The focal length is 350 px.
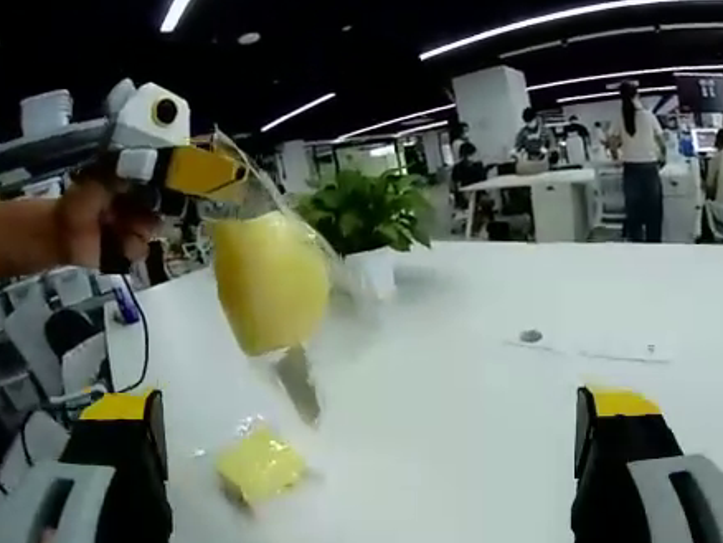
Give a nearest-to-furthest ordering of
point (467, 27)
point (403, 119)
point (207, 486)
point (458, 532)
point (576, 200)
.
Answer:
point (458, 532) → point (207, 486) → point (576, 200) → point (467, 27) → point (403, 119)

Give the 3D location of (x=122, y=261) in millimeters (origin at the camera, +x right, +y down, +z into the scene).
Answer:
(-212, -4, 257)

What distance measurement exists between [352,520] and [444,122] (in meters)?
6.170

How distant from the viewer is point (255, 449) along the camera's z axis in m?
0.355

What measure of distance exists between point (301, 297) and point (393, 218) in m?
0.677

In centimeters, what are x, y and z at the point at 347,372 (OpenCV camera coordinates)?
(-2.4, 17.1, 57.2)

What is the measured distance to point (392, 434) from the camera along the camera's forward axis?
15.84 inches

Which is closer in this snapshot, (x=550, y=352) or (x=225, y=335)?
(x=550, y=352)

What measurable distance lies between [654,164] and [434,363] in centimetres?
258.5

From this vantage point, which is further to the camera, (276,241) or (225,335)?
(225,335)

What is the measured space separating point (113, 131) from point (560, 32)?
17.801 ft

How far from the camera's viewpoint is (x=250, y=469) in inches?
12.71

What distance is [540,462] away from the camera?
0.292 meters

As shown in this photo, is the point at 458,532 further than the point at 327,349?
No

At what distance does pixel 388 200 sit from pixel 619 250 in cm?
67.7

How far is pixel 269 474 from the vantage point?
32.3cm

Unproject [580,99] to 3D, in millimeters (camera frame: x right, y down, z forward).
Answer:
(4013, -3063, 4873)

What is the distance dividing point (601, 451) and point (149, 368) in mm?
845

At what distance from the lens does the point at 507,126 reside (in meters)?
4.776

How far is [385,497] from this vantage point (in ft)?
1.002

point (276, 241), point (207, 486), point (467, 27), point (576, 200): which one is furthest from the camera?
point (467, 27)

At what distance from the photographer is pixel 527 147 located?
377.2 cm

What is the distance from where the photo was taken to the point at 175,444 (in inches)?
16.53
